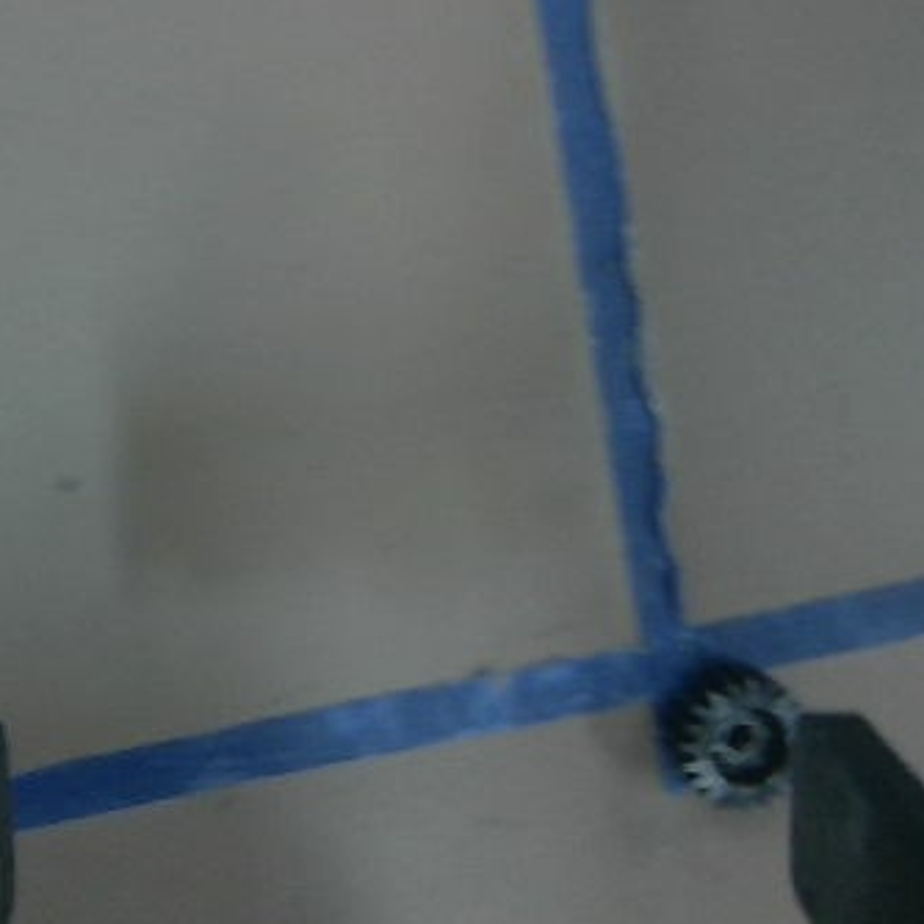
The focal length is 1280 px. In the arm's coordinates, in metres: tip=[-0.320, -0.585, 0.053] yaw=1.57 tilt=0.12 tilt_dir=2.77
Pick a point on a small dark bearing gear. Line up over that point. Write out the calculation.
Small dark bearing gear: pixel (731, 723)
Where the gripper would land: (356, 632)
Offset right in the picture ≈ 0.061 m
Offset up in the picture ≈ -0.016 m
Picture right, in the arm's axes = (cos(yaw), sin(yaw)) = (cos(1.57), sin(1.57)) = (0.001, 1.000)
Picture up, in the arm's axes = (-sin(yaw), cos(yaw)) = (-1.000, 0.001)
Move = offset right × picture right + offset up × picture up = 0.061 × (0.001, 1.000) + (-0.016) × (-1.000, 0.001) = (0.016, 0.061) m
New position = tip + move = (-0.320, -0.585) + (0.016, 0.061) = (-0.304, -0.524) m
Distance to move = √(0.016² + 0.061²) = 0.063 m
Lined up before moving (within 0.02 m)? 0.063 ≥ 0.02, so no
